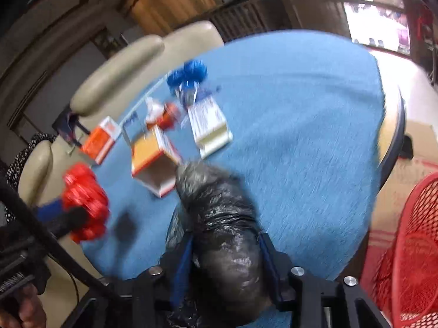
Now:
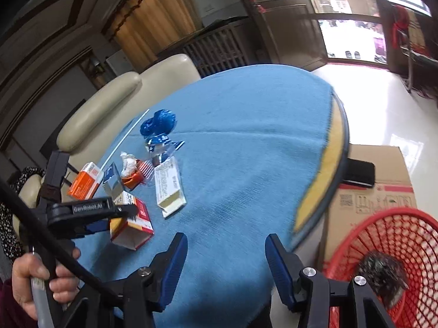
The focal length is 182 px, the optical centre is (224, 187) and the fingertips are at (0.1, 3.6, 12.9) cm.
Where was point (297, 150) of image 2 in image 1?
[356, 94]
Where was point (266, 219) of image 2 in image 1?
[341, 155]
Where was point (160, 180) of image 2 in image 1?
[197, 118]
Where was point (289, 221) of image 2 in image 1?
[370, 156]
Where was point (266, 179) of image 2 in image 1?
[328, 118]
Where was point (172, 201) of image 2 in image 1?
[216, 137]
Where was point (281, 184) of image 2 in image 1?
[347, 122]
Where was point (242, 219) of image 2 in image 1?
[312, 155]
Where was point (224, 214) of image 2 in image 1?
[287, 148]
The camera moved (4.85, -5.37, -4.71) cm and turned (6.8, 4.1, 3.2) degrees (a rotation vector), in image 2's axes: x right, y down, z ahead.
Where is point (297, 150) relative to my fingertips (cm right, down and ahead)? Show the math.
In image 1: (356, 94)
Lens distortion: too large to triangulate
Estimated depth ≈ 23.4 cm
Right of the camera ≈ 10.1 cm
Down from the camera ≈ -5.2 cm
From the fingertips = (right, down, depth) - fingertips = (10.1, -5.2, 23.4) - (0.1, 3.6, 12.9) = (10.0, -8.8, 10.5) cm
Between the fingers? no
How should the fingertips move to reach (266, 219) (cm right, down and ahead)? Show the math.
In image 1: (341, 155)
Lens distortion: too large to triangulate
Estimated depth ≈ 19.5 cm
Right of the camera ≈ 4.7 cm
Down from the camera ≈ 3.5 cm
From the fingertips = (right, down, depth) - fingertips = (4.7, 3.5, 19.5) - (0.1, 3.6, 12.9) = (4.6, -0.1, 6.6) cm
Between the fingers? no
